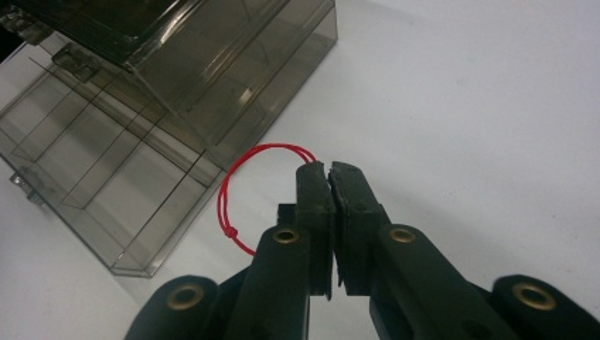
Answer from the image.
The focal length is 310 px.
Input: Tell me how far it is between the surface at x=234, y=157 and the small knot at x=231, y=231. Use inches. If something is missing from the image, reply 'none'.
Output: 1.8 in.
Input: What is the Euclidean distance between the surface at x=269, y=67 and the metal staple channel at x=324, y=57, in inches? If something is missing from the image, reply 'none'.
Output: none
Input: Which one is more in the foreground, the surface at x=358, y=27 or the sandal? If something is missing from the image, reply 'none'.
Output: none
